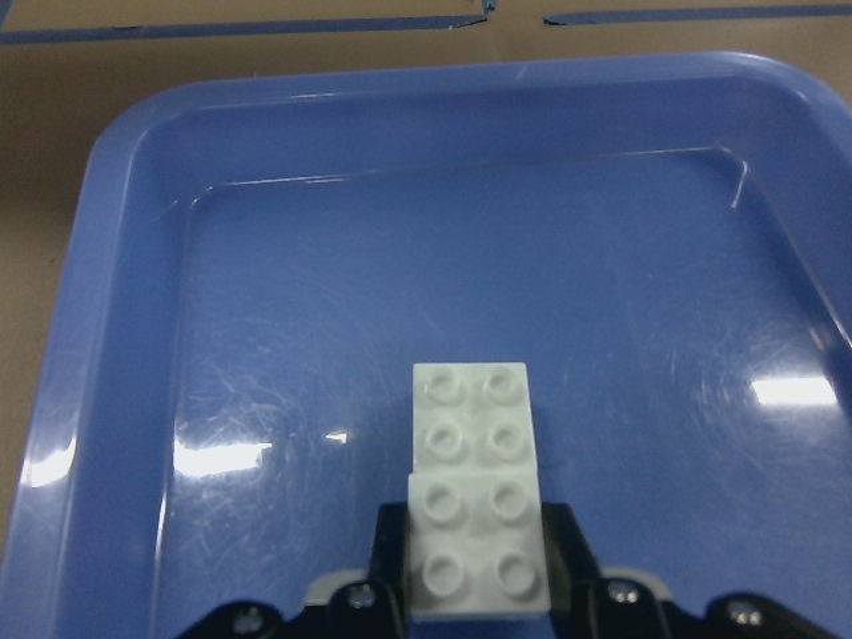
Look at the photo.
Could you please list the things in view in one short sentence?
There are white studded blocks, a blue tray, black gripper fingers and a brown surface with strips of blue tape.
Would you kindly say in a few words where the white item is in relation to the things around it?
Between black fingers, over the blue tray
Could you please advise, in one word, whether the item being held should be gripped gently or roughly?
Gently
Lateral shift needed to align the end effector with the assembled white studded blocks at <470, 426>?
left: 1 millimeter
Along the tool's pointing axis, how far past the tip is the assembled white studded blocks at <470, 426>?
8 millimeters
Please tell me if, in the camera image, the end effector must shift up or down to be aimed at the assembled white studded blocks at <470, 426>.
up
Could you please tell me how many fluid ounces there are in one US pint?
16 US fluid ounces
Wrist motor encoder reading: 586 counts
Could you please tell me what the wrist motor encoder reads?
586 counts
